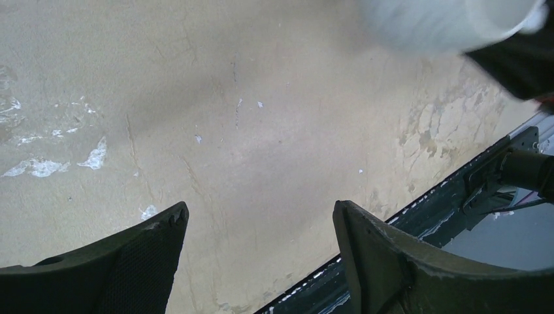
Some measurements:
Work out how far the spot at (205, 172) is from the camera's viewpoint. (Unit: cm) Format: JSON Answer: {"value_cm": 28.1}
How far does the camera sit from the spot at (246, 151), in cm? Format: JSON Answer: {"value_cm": 29.5}
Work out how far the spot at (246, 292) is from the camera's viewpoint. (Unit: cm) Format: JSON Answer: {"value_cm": 33.4}
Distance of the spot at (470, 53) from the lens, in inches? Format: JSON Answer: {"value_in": 8.3}
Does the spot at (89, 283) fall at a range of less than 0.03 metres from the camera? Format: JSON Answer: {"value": false}
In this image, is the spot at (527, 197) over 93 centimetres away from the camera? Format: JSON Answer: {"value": false}
